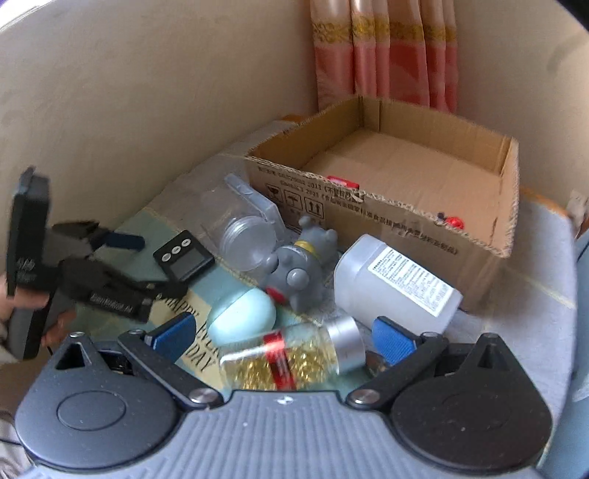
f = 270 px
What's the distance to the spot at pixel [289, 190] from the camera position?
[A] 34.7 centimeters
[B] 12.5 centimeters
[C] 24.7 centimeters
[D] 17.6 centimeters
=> [C]
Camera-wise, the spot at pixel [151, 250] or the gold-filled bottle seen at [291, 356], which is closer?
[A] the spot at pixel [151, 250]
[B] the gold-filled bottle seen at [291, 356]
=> [B]
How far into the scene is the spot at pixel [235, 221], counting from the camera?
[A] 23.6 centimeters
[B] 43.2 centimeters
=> [A]
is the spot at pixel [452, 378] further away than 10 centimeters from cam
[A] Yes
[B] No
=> [B]
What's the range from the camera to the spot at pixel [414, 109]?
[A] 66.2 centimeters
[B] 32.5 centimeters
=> [B]
